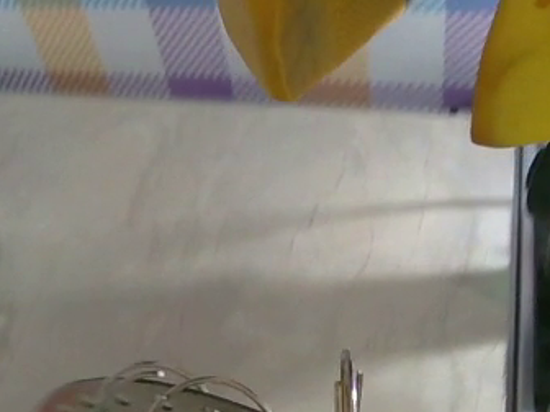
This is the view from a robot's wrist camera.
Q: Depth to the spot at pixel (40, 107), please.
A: About 80 cm.
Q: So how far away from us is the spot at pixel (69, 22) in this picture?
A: Roughly 84 cm.
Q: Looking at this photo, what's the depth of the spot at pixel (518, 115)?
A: The spot at pixel (518, 115) sits about 8 cm away.
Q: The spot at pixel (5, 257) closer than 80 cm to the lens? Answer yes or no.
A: yes
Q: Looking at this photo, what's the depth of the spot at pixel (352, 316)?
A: Close to 48 cm.
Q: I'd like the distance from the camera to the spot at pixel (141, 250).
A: 57 cm or so.
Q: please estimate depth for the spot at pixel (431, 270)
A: 50 cm, roughly.
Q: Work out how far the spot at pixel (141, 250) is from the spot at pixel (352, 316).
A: Around 20 cm, point to point.
